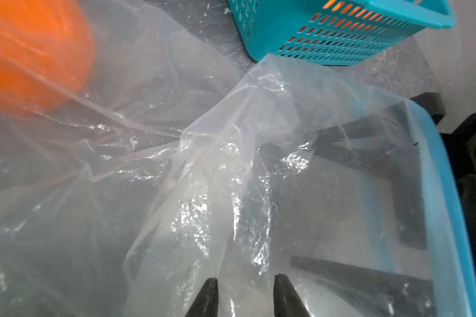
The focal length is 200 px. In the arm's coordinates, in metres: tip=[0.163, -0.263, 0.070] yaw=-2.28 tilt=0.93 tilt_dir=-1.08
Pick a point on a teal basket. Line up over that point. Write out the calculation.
Teal basket: at (333, 32)
Going straight down, the gripper lands at: (211, 280)
Gap right in the image ≈ 0.087 m
Gap up in the image ≈ 0.198 m
Image right, in the arm's axes = (cos(yaw), sin(yaw)) = (cos(-2.28), sin(-2.28)) = (-0.651, -0.759)
Image up, in the arm's axes = (-sin(yaw), cos(yaw)) = (0.759, -0.651)
Move = gap right · image right + gap up · image up = 0.087 · (-0.651, -0.759) + 0.198 · (0.759, -0.651) = (0.094, -0.195) m
Goal = tip + move = (0.163, -0.263) + (0.094, -0.195) = (0.257, -0.458) m
Length of the move = √(0.094² + (-0.195)²) = 0.216 m
Lined up before the move (within 0.02 m)? 0.216 ≥ 0.02, so no
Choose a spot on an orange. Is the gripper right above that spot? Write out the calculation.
Orange: at (26, 72)
Going straight down, the gripper lands at: (211, 280)
Gap right in the image ≈ -0.127 m
Gap up in the image ≈ 0.115 m
Image right, in the arm's axes = (cos(yaw), sin(yaw)) = (cos(-2.28), sin(-2.28)) = (-0.651, -0.759)
Image up, in the arm's axes = (-sin(yaw), cos(yaw)) = (0.759, -0.651)
Move = gap right · image right + gap up · image up = -0.127 · (-0.651, -0.759) + 0.115 · (0.759, -0.651) = (0.170, 0.022) m
Goal = tip + move = (0.163, -0.263) + (0.170, 0.022) = (0.333, -0.241) m
Length of the move = √(0.170² + 0.022²) = 0.171 m
Lined up (within 0.02 m)? 0.171 ≥ 0.02, so no
